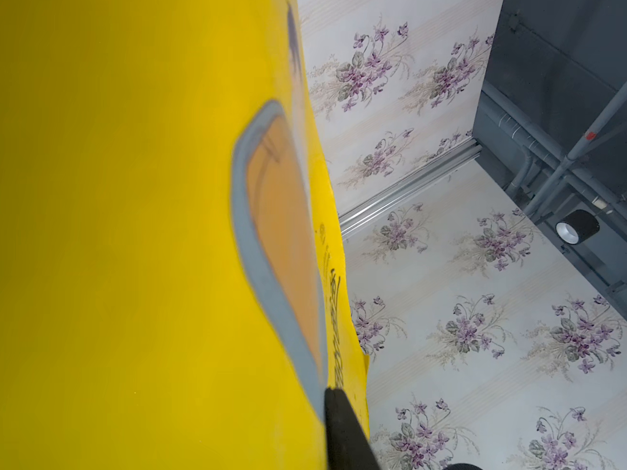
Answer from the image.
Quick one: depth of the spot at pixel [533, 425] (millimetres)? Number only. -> 592
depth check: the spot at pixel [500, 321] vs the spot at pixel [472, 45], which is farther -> spot at pixel [500, 321]
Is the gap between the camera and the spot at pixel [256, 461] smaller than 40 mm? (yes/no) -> no
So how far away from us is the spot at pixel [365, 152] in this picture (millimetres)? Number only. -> 633
